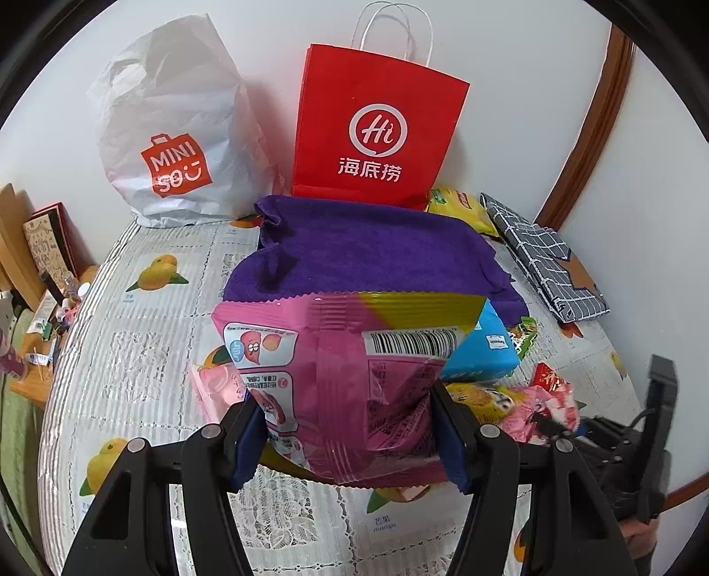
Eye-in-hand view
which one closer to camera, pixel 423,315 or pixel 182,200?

Pixel 423,315.

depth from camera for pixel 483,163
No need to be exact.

Around 49 cm.

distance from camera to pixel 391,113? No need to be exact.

Around 31 cm.

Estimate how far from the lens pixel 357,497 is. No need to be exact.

Around 17 cm.

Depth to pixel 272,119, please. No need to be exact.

Around 37 cm.

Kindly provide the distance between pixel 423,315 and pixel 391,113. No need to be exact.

Around 35 cm.

